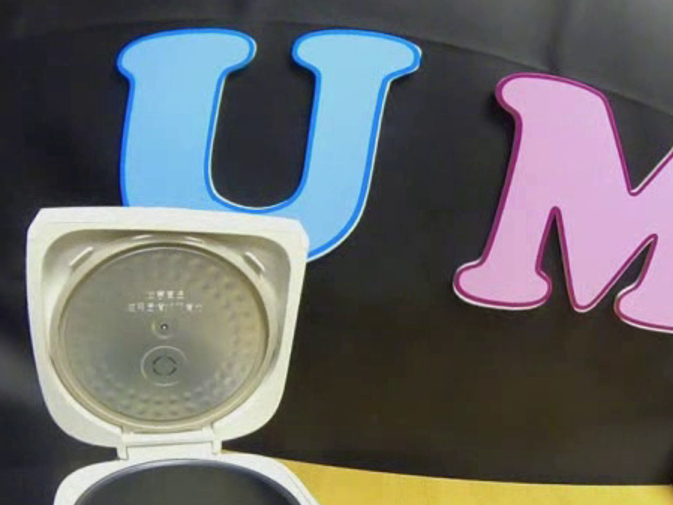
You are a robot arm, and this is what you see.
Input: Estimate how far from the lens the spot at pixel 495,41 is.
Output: From where the picture was taken, the spot at pixel 495,41 is about 45.3cm away.
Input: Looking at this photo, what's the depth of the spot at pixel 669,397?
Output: From where the picture was taken, the spot at pixel 669,397 is about 54.0cm away.
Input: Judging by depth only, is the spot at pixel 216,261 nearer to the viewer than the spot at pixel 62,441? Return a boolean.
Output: true
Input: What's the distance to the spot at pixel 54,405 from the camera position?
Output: The distance from the camera to the spot at pixel 54,405 comes out to 36.4cm.
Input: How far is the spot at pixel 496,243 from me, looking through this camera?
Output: The photo places the spot at pixel 496,243 at a depth of 50.4cm.
